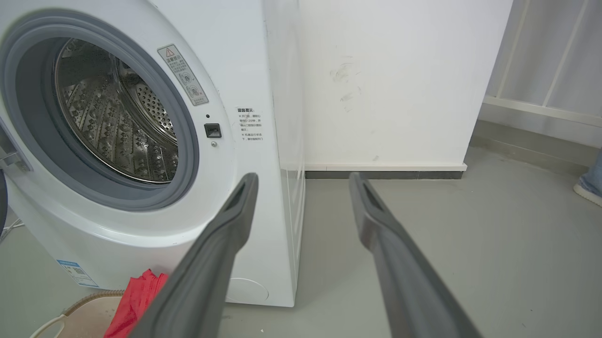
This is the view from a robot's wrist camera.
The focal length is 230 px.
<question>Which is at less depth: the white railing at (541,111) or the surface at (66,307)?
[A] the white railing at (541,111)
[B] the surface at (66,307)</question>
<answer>B</answer>
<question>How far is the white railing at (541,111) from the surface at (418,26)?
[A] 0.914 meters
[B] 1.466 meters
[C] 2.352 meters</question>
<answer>A</answer>
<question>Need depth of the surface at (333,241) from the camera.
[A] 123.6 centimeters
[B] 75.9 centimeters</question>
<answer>B</answer>
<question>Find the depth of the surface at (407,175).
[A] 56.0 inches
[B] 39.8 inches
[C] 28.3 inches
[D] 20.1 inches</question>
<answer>B</answer>
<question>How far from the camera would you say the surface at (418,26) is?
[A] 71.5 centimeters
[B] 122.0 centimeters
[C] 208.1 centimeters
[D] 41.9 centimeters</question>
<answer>A</answer>
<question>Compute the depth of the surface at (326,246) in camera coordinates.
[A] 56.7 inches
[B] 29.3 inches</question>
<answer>B</answer>
